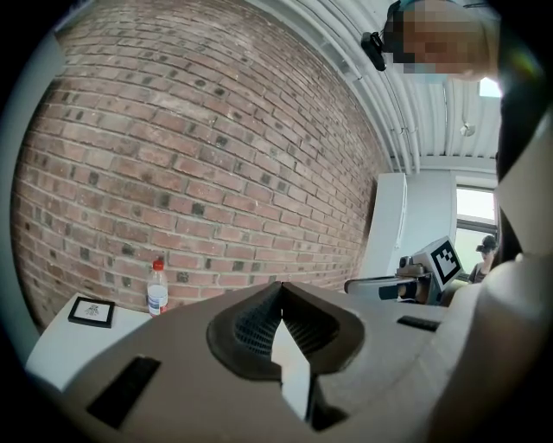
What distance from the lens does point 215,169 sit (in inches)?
15.04

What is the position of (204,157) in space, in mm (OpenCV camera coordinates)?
(-230, -196, 356)

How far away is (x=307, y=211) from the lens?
2.097 feet

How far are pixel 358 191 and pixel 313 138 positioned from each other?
2.038 feet

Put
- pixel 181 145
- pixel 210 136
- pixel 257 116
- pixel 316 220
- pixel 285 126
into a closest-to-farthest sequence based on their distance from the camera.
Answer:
pixel 181 145, pixel 210 136, pixel 257 116, pixel 285 126, pixel 316 220

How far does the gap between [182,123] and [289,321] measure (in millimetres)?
529

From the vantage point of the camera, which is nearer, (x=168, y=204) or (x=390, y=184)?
(x=168, y=204)

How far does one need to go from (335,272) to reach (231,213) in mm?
880

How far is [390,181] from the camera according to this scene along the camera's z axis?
97.8 centimetres

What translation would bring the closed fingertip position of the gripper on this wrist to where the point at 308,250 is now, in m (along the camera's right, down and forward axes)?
(0.161, 0.115, 0.578)

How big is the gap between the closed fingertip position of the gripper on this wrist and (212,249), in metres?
0.381

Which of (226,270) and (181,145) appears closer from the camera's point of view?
(181,145)

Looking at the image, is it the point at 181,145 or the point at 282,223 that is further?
the point at 282,223

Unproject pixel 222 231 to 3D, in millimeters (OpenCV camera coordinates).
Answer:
(-188, 41, 423)

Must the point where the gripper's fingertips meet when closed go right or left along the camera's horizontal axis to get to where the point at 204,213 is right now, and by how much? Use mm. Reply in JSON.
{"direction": "left", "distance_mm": 241}

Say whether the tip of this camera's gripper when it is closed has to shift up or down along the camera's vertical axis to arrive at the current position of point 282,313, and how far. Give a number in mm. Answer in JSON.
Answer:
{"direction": "down", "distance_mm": 28}

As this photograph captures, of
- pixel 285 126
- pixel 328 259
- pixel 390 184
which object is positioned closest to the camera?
pixel 285 126

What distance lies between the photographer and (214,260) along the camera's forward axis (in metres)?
0.419

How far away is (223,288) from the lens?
44.6 centimetres

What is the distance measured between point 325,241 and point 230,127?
75.0cm

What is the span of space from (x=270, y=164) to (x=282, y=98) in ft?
1.122

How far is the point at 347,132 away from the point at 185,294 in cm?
131.3

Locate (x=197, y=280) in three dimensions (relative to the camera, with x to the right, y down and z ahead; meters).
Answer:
(-0.280, 0.214, 0.389)

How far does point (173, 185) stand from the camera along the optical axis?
0.318m

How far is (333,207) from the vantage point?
2.515 ft

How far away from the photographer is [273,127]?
1.549 feet

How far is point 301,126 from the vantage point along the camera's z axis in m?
0.550
